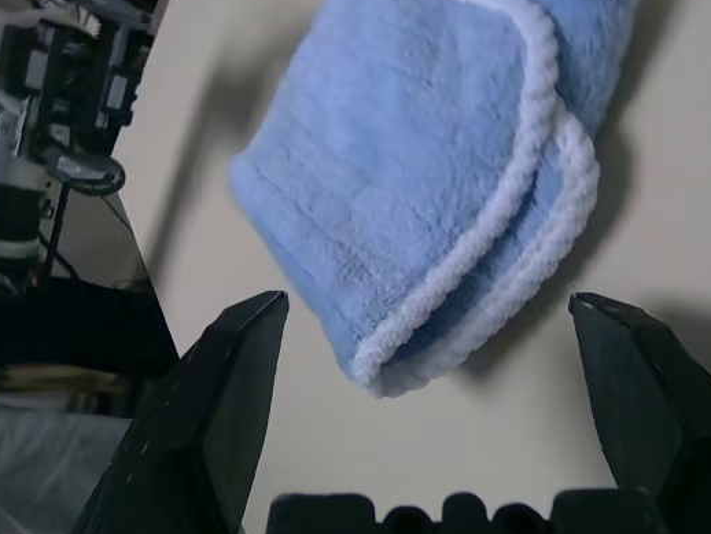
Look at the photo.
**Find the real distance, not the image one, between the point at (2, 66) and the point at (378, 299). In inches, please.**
10.8

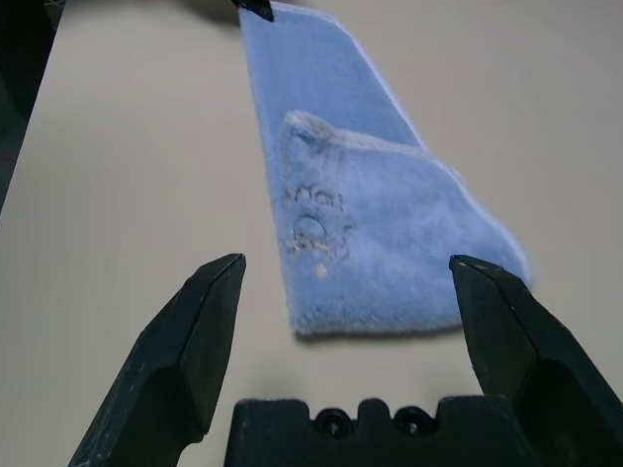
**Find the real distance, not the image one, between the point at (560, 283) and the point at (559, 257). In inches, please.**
0.9

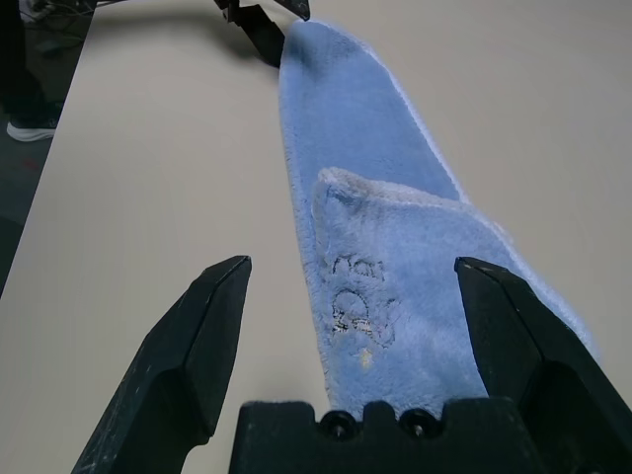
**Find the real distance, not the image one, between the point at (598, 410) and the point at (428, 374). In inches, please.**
4.5

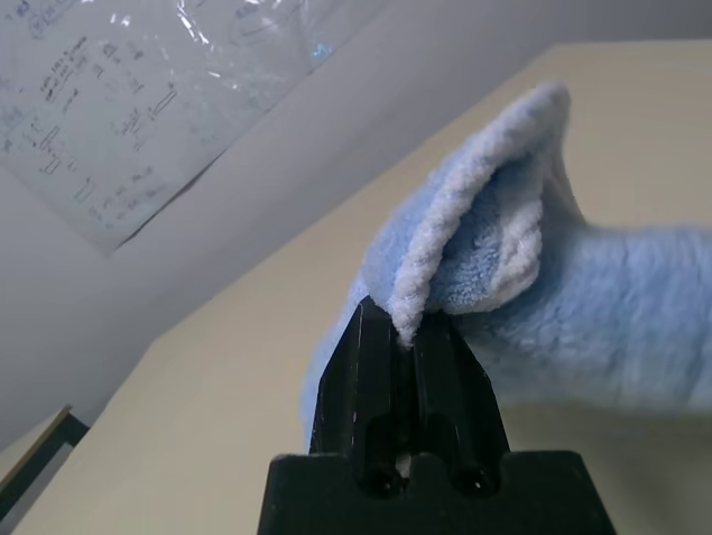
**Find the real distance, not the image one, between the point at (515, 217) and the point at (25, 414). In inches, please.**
89.2

